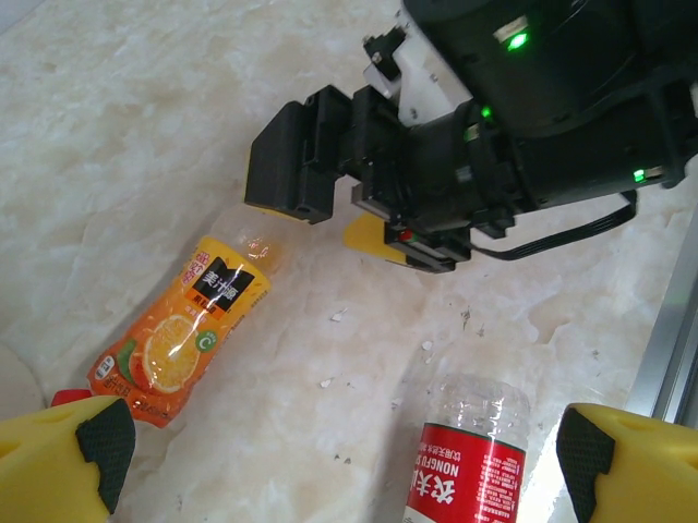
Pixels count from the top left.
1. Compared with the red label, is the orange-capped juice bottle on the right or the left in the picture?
left
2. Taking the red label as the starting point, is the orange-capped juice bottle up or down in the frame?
up
